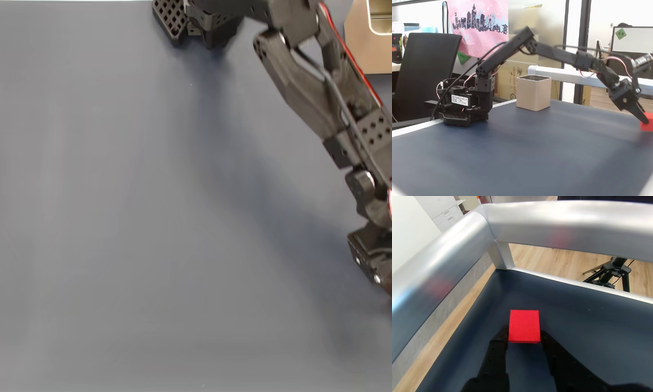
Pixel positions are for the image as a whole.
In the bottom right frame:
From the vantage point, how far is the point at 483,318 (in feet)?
0.550

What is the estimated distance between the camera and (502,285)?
0.195 meters

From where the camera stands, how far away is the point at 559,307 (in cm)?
15.8

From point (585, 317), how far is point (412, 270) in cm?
21.4

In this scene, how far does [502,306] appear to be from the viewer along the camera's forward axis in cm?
17.3

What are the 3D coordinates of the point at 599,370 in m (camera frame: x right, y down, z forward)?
(0.093, 0.089, 0.115)

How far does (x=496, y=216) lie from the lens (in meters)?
0.133

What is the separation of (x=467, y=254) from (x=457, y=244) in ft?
0.048

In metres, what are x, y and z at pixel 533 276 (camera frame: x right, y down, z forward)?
(0.026, -0.034, 0.194)

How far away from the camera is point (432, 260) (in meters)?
0.102

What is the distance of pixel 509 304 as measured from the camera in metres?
0.174

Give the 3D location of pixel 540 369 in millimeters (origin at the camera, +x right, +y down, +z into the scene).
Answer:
(25, 90, 120)

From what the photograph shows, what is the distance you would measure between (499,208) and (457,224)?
0.188 ft

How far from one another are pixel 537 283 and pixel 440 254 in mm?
143

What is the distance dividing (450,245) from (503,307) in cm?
10.9

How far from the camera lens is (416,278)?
0.094 metres

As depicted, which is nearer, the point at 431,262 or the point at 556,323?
the point at 431,262

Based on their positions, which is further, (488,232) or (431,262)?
(488,232)

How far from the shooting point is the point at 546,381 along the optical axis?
11.3 centimetres
